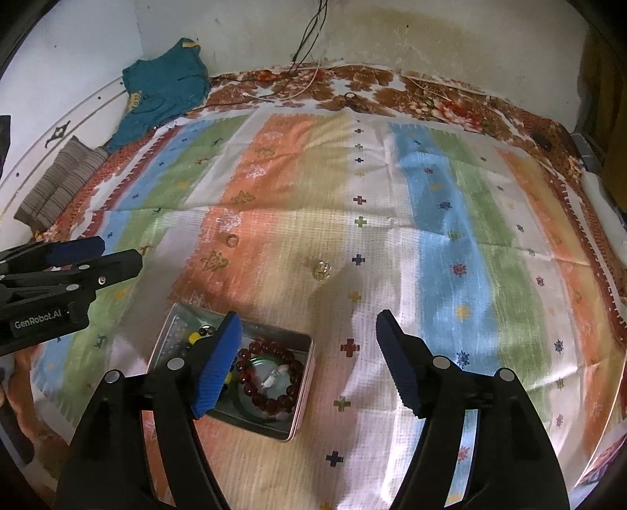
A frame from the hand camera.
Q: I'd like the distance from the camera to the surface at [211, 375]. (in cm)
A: Depth: 7.9 centimeters.
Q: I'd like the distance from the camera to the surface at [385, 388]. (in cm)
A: Depth: 20.5 centimeters.
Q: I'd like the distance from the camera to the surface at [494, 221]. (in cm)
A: Depth: 33.6 centimeters.
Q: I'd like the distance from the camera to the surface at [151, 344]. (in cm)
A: Depth: 23.1 centimeters.
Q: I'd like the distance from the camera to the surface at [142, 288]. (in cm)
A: Depth: 27.8 centimeters.
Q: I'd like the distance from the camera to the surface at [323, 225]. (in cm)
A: Depth: 33.0 centimeters.
